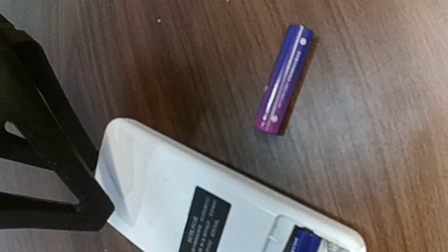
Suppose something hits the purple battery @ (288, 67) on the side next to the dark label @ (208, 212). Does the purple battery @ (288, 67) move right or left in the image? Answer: right
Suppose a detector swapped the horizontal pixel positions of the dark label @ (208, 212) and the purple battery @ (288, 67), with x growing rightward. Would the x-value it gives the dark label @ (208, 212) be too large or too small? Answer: too large
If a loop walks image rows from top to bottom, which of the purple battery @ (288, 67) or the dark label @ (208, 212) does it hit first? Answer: the purple battery
